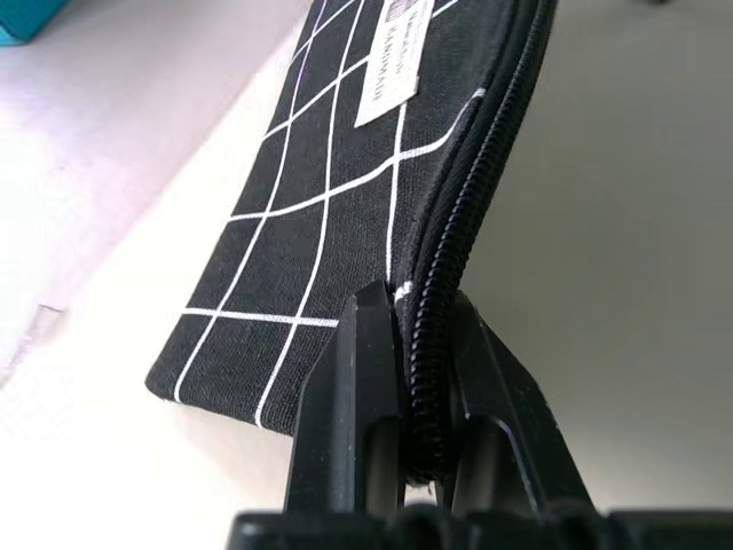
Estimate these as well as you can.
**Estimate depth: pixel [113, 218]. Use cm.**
18.4cm.

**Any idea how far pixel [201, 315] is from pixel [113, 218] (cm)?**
7.0cm.

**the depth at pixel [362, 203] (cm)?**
12.0cm.

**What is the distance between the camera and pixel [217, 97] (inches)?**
7.9in.

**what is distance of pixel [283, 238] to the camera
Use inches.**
5.6in.

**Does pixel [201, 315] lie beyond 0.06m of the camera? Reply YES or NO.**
YES.

